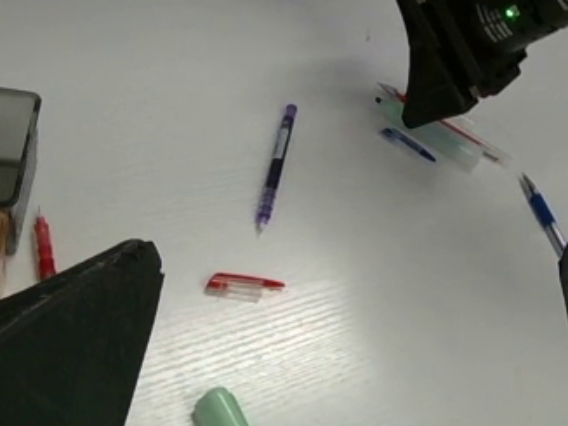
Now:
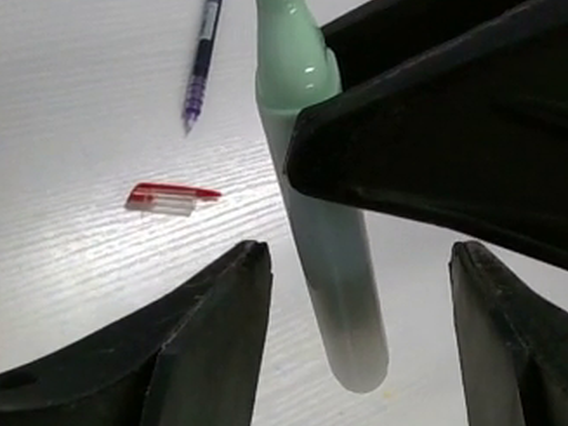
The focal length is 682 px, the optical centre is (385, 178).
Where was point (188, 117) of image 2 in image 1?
[260, 220]
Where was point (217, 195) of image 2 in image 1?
[282, 286]
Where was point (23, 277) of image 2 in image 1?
hidden
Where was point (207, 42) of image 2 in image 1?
[278, 160]
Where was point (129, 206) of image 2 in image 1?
[207, 291]
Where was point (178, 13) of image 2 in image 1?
[256, 138]
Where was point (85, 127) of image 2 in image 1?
[177, 227]
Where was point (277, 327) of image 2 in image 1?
[328, 403]
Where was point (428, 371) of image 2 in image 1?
out of view
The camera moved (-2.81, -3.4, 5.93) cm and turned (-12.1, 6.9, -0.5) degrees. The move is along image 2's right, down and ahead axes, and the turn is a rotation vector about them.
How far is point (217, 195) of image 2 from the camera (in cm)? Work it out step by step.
In image 1: (282, 286)
Lens distortion: small
With the camera's turn undone = (282, 286) rotated by (12.1, -6.9, 0.5) degrees = (197, 140)
Shift in y = 140 − 195 = -55 px
Pixels from centre = 140 − 178 = -38 px
Depth = (focal length × move down − pixels from centre × move ahead) ÷ shift = (682 × (-3.4) − (-38) × 5.93) ÷ (-55) = (-2318.8 − (-225.34)) ÷ (-55) = -2093.46 ÷ (-55) = 38.1 cm
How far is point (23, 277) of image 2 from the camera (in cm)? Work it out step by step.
In image 1: hidden, so can't triangulate
Estimated depth ≈ 32.5 cm
